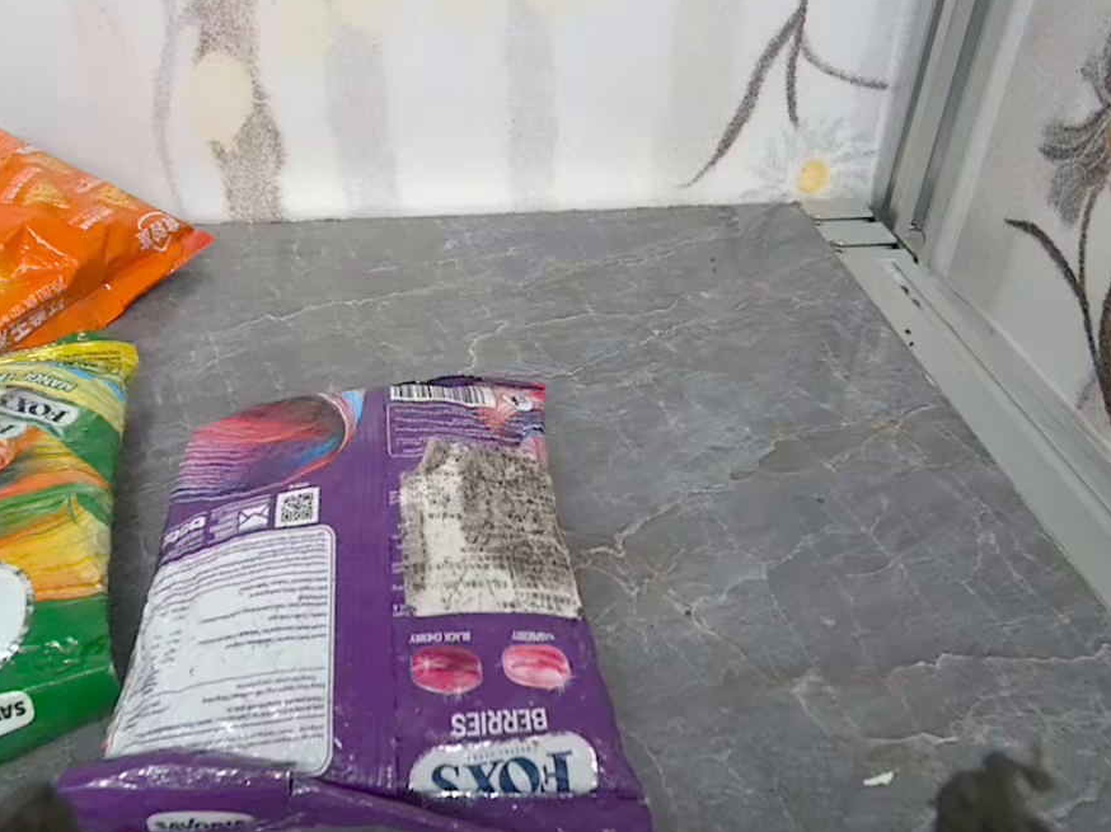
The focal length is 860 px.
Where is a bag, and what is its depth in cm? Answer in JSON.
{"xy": [366, 664], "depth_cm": 21.5}
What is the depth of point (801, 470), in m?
0.313
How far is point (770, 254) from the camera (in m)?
0.440
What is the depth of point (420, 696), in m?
0.212
